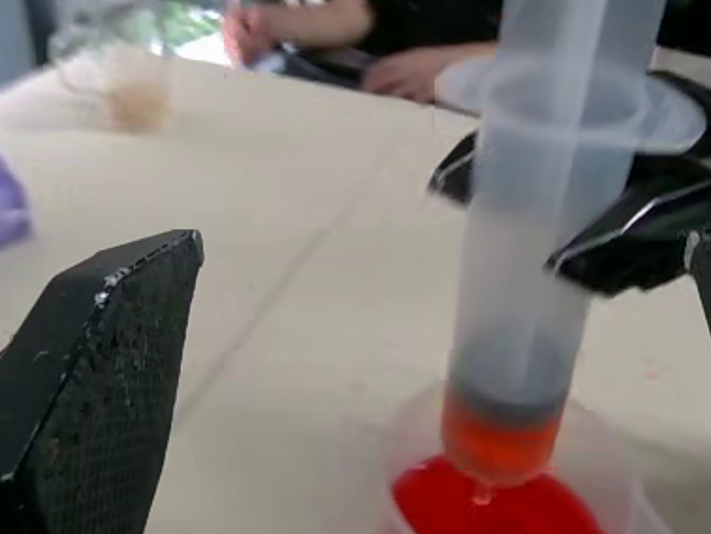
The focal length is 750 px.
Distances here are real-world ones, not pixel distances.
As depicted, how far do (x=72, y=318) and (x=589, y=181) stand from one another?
11.9cm

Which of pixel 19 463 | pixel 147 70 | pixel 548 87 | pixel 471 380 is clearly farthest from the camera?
pixel 147 70

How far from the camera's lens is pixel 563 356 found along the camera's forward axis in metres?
0.20

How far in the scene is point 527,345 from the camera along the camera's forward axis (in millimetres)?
196

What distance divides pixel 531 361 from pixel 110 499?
14.6 centimetres

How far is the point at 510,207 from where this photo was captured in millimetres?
166

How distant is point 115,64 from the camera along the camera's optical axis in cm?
63.2

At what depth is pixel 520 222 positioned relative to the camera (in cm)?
16.7

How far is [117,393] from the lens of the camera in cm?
7.4

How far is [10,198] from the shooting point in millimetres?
491

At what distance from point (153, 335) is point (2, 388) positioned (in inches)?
0.83

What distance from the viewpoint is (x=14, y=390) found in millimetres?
64

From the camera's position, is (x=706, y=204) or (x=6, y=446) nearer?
(x=6, y=446)

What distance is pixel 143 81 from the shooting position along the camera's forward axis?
646 millimetres

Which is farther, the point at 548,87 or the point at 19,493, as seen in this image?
the point at 548,87

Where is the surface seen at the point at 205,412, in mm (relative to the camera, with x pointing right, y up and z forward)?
(-78, -76, 397)

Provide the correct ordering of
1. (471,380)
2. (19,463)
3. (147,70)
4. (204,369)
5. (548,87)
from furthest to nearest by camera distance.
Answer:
(147,70), (204,369), (471,380), (548,87), (19,463)

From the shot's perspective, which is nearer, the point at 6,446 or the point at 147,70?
the point at 6,446

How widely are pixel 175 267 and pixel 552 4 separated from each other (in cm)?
9.3

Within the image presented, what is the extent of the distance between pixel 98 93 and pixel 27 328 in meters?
0.65

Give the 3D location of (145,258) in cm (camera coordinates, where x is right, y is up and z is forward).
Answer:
(-2.3, 0.1, 8.4)

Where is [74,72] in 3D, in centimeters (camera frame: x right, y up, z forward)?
(-26.1, 18.1, 68.0)
